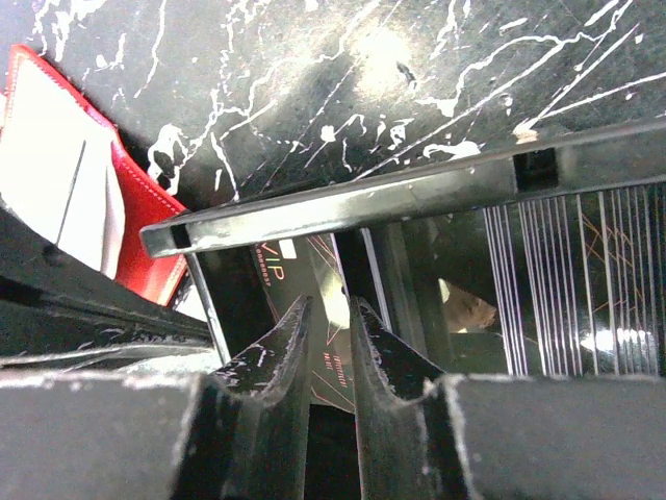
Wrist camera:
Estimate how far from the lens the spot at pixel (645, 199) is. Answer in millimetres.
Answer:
I'd say 118 millimetres.
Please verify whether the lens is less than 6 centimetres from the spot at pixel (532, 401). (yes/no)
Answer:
yes
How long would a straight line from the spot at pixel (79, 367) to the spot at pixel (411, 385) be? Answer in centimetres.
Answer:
They're about 15.2 centimetres apart.
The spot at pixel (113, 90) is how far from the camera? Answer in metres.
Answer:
That's 0.213 metres.
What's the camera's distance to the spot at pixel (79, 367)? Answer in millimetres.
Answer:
I'd estimate 164 millimetres.
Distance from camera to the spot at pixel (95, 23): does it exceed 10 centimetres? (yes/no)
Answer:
yes
